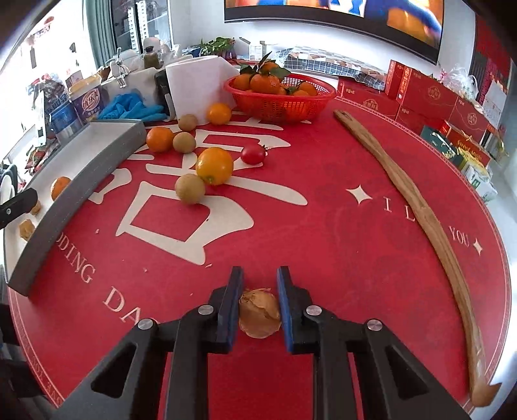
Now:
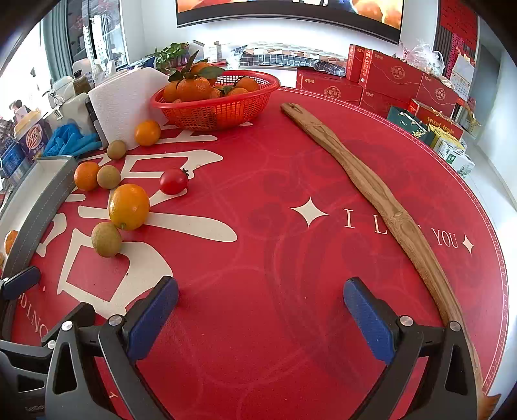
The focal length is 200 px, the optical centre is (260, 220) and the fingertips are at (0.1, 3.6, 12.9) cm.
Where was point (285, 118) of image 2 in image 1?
[337, 122]
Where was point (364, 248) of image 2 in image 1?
[397, 227]
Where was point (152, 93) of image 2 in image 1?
[224, 80]
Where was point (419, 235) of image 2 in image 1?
[439, 226]
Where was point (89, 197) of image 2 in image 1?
[159, 158]
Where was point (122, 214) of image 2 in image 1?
[211, 170]
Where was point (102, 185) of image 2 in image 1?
[176, 148]
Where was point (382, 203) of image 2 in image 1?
[412, 198]
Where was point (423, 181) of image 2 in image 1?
[446, 191]
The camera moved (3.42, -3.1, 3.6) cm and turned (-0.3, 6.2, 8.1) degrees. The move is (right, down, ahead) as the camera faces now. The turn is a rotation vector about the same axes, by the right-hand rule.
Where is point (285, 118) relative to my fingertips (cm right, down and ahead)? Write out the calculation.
Match in image 1: (337, 122)
Lens distortion: too large to triangulate
Depth by eye ≈ 24.0 cm
Right of the camera ≈ 3.4 cm
Down from the camera ≈ -13.7 cm
From the fingertips = (right, down, depth) - fingertips = (3.4, -13.7, 24.0) - (0.1, 3.6, 12.9) = (3.3, -17.3, 11.1) cm
Between the fingers? no
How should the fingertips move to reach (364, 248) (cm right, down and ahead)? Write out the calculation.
Match in image 1: (397, 227)
Lens distortion: too large to triangulate
Depth by eye ≈ 12.6 cm
Right of the camera ≈ 7.4 cm
Down from the camera ≈ 2.0 cm
From the fingertips = (right, down, depth) - fingertips = (7.4, 2.0, 12.6) - (0.1, 3.6, 12.9) = (7.3, -1.6, -0.3) cm
Between the fingers? no
